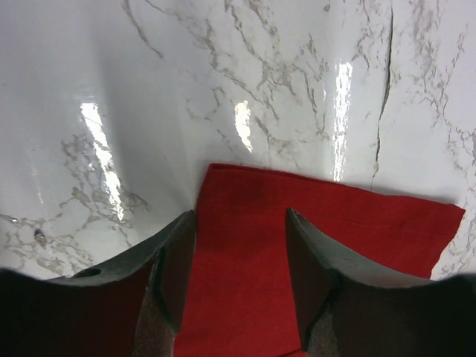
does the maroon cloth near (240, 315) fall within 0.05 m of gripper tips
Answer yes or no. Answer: no
